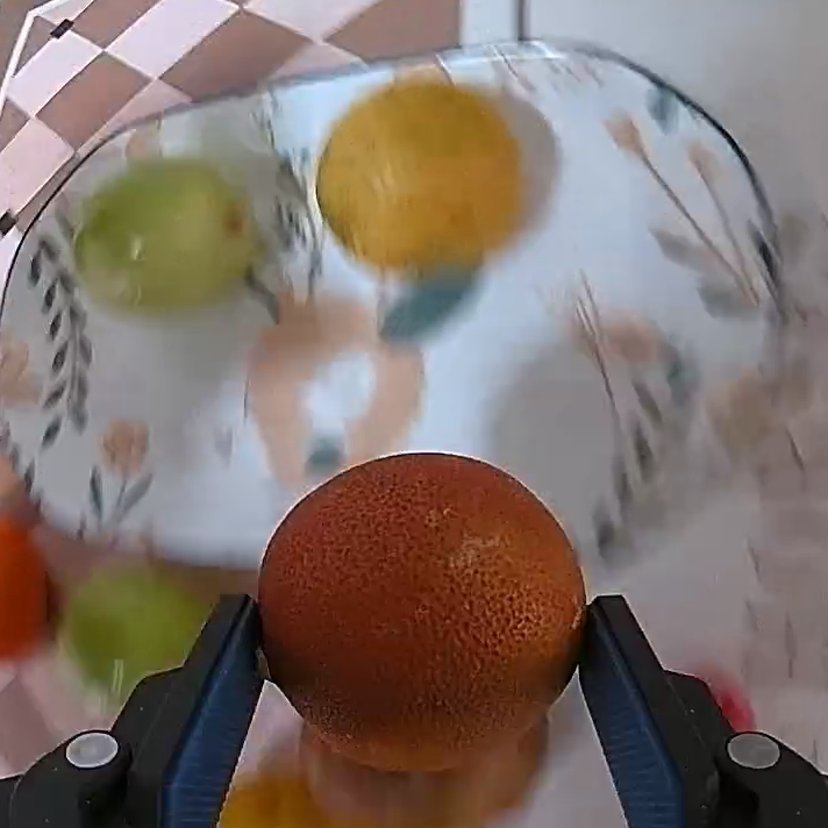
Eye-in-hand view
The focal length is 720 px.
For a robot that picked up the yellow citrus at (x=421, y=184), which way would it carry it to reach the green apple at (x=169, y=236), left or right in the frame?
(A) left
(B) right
(A)

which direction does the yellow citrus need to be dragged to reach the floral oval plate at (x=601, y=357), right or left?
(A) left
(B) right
(B)

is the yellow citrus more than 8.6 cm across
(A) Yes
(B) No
(B)

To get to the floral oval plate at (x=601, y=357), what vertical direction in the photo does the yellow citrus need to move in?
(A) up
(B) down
(B)

